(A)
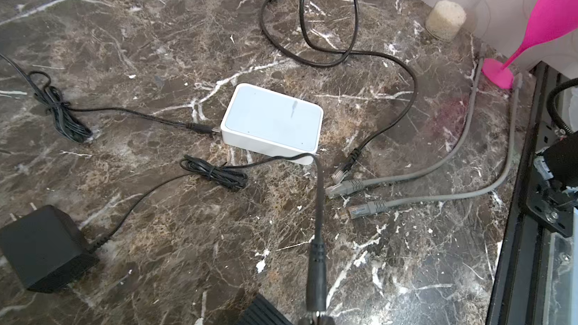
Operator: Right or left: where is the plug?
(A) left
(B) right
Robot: (A) left
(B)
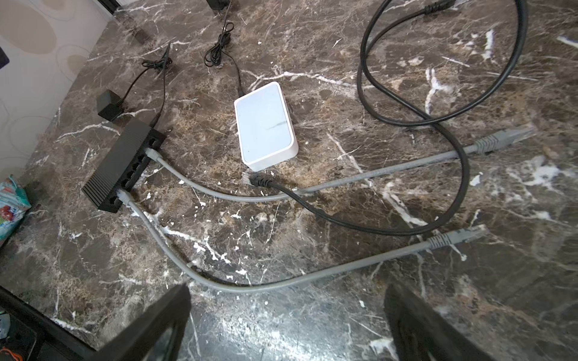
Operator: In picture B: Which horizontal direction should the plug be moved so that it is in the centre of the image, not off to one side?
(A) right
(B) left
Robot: (A) right
